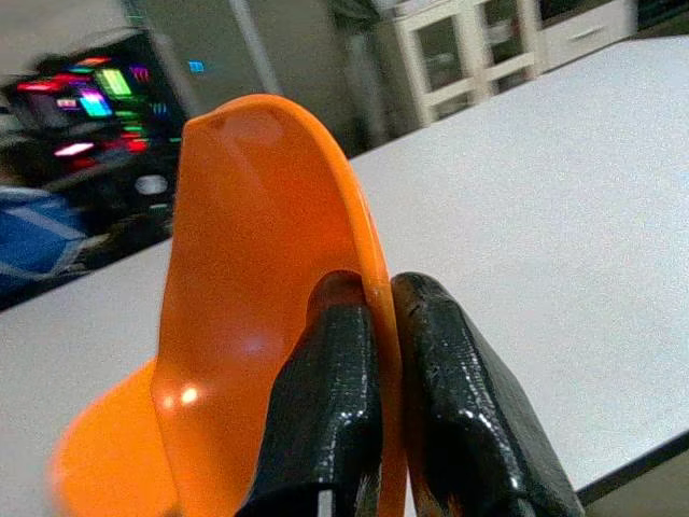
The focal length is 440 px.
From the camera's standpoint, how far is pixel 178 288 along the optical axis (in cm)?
20.3

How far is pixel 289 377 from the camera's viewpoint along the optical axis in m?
0.064

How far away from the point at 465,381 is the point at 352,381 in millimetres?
16

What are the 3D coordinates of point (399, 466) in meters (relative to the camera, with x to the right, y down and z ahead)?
(0.009, 0.036, 0.073)

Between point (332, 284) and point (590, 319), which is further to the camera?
point (590, 319)

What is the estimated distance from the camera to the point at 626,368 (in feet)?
0.760

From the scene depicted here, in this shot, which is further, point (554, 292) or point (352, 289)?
point (554, 292)

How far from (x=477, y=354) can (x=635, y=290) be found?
0.270 m

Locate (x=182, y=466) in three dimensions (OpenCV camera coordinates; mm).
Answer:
(-75, 96, 196)

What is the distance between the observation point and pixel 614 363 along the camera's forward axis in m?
0.238

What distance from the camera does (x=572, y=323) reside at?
27.3 cm

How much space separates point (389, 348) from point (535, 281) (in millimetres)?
279

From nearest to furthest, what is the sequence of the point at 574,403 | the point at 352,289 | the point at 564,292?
1. the point at 352,289
2. the point at 574,403
3. the point at 564,292

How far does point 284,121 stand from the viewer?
115 millimetres

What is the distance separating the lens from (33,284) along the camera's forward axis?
0.862m

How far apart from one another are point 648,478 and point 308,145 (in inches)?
7.83

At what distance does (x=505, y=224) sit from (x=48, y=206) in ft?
3.128

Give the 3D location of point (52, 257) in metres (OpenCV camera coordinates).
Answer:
(-0.595, 0.007, 0.869)

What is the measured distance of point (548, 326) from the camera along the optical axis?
278 mm

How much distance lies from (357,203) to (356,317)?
1.00 inches

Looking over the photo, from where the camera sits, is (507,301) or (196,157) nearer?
(196,157)

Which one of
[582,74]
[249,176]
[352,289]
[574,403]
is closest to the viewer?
[352,289]

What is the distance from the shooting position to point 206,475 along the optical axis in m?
0.195
